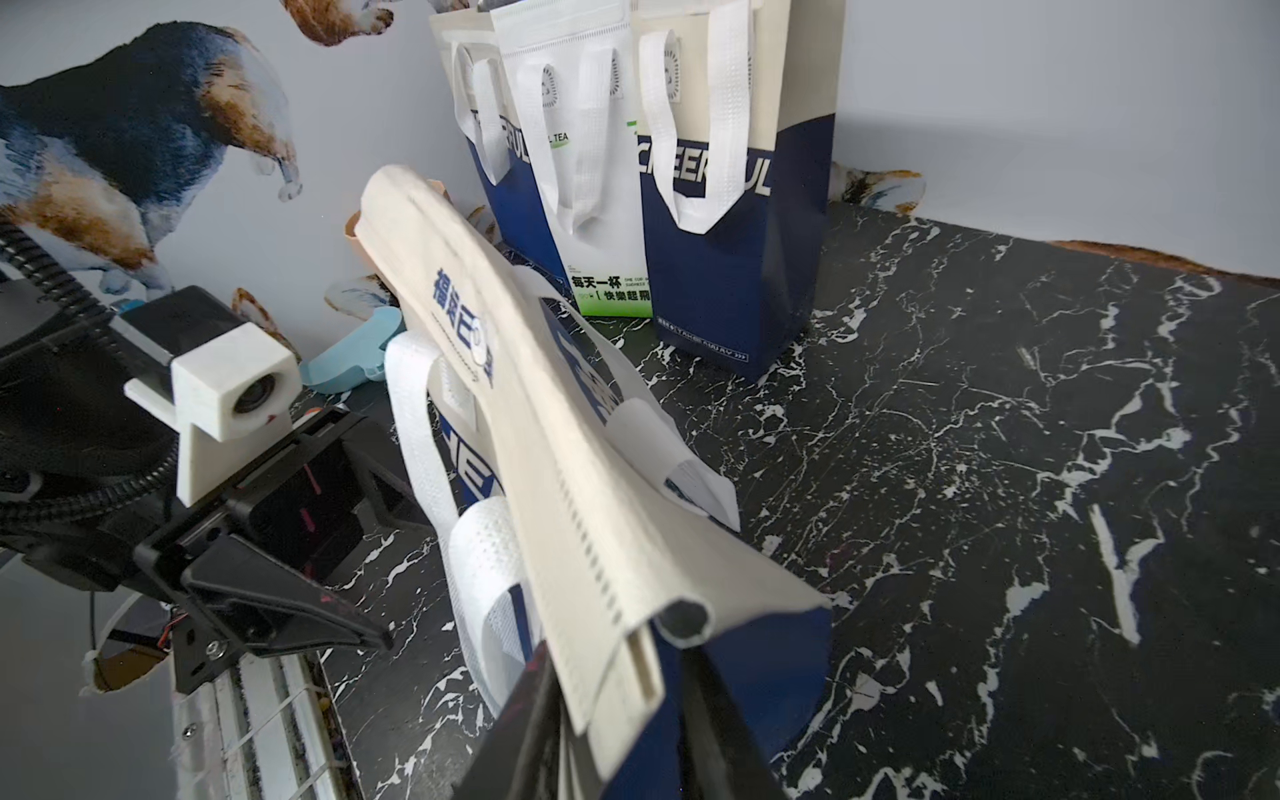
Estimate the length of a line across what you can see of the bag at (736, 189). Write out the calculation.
True span ~ 14.1 cm
Edge pixels: (641, 189), (826, 189)
Apparent span = 826 - 641 = 185 px
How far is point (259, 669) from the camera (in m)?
0.35
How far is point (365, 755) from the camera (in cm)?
29.5
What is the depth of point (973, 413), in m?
0.34
